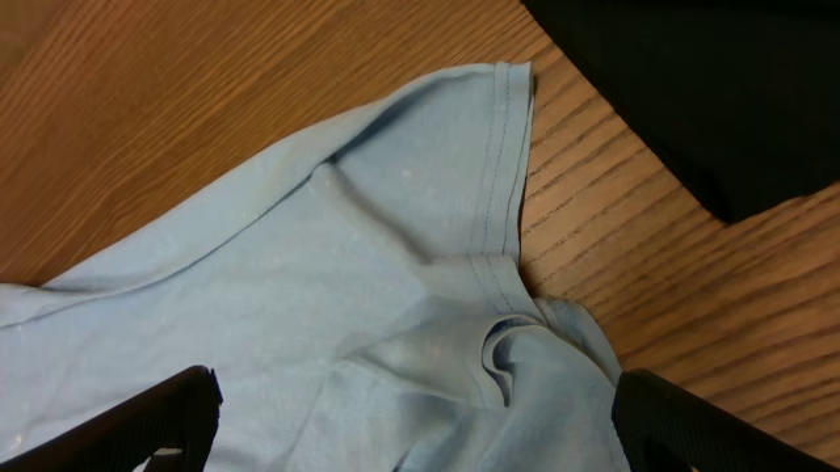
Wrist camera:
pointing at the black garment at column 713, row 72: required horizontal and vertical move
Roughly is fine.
11 cm to the right; 6 cm up.
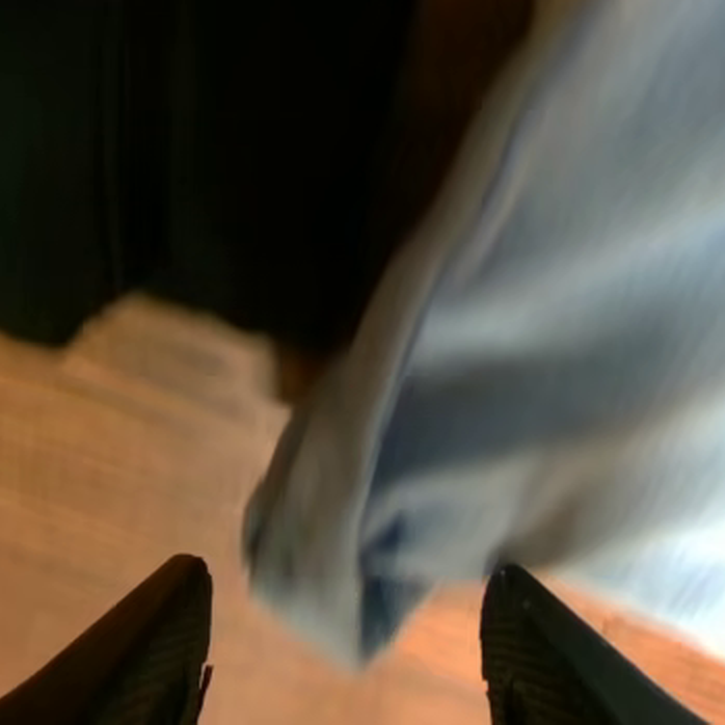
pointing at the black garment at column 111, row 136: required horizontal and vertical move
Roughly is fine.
2 cm to the left; 6 cm up.
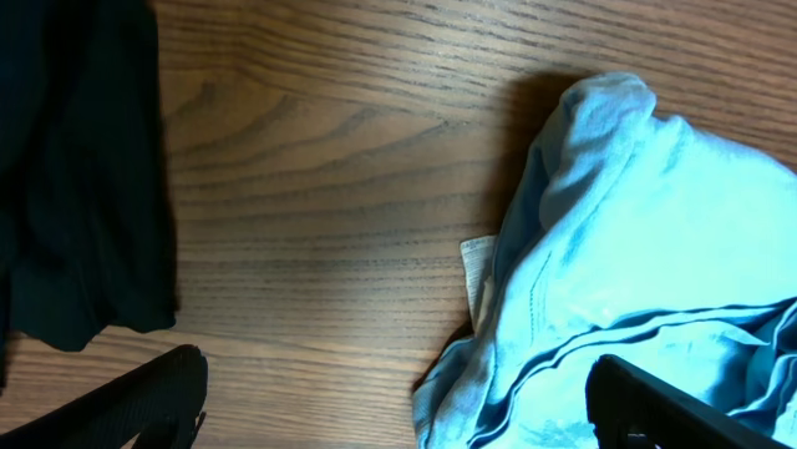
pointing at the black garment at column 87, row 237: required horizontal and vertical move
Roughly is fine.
12 cm to the left; 0 cm up.
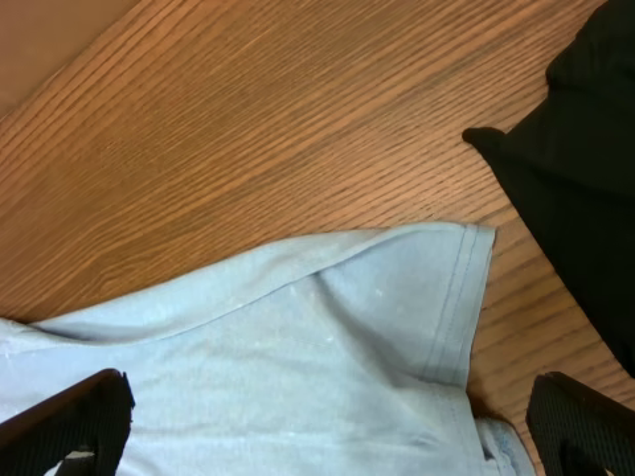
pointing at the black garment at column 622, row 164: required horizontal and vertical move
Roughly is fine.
14 cm to the right; 2 cm up.
